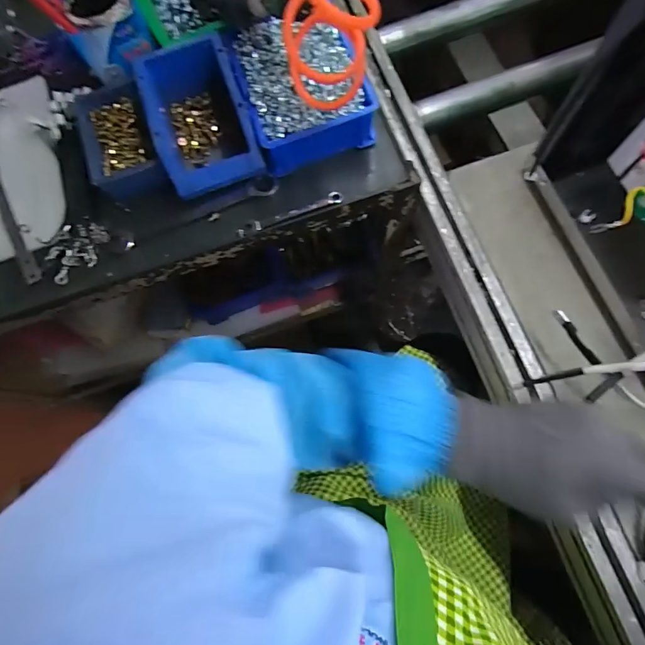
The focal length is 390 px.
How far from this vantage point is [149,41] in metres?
0.522

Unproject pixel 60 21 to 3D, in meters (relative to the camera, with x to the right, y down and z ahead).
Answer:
(-0.320, -0.367, 0.480)

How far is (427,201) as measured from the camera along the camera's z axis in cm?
50.2

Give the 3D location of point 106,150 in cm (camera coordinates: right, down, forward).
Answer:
(-29.0, -23.1, 52.9)

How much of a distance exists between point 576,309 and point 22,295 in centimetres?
68.7

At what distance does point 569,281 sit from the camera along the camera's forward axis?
0.461 metres

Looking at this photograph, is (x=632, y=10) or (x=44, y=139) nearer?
(x=632, y=10)

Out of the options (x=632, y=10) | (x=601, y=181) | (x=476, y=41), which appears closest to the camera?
(x=632, y=10)

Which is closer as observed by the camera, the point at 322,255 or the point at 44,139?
the point at 44,139

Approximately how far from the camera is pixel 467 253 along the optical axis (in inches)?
19.01

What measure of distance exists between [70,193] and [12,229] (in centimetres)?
8.8

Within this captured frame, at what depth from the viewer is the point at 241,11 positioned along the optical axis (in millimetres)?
463

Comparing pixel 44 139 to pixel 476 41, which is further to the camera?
pixel 476 41

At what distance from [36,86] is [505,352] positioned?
0.738 m

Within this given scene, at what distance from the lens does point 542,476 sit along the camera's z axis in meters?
0.250

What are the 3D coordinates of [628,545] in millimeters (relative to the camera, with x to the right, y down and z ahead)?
(301, 220, 387)

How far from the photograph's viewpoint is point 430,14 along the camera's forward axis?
0.610 m

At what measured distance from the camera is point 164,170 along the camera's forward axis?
0.478 m

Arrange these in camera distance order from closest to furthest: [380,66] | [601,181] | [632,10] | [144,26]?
[632,10]
[601,181]
[144,26]
[380,66]

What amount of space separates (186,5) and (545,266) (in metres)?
0.595

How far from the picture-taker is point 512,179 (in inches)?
19.80

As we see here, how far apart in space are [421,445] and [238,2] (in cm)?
52.5

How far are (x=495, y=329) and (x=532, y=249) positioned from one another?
0.378 ft
